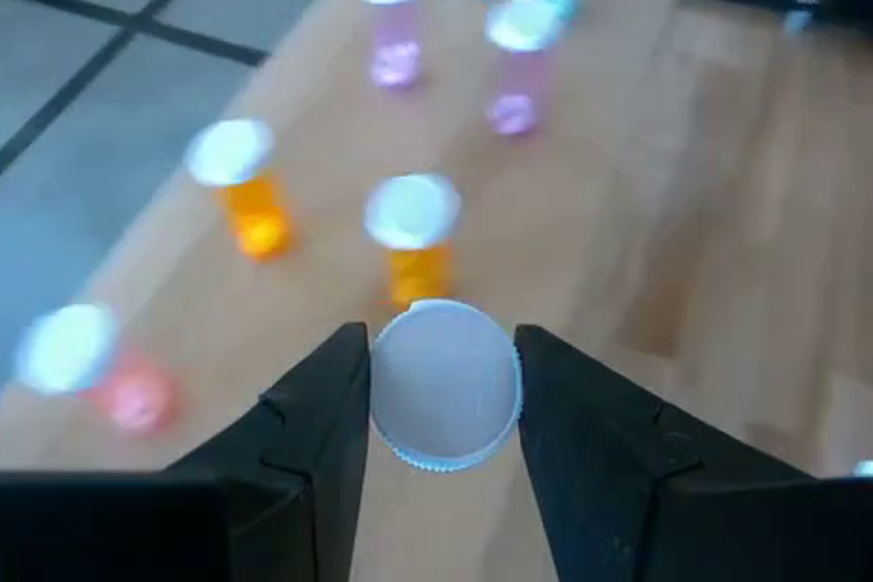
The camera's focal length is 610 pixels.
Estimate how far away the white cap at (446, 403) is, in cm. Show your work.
Actual span ≈ 2.7 cm
Edges: (446, 301), (446, 470)
Span in the image = 470 - 301 = 169 px
Distance = focal length × actual span / span in the image = 610 × 2.7 / 169 = 9.7 cm
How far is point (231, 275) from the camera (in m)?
0.263
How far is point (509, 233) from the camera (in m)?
0.266
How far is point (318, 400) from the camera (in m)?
0.074
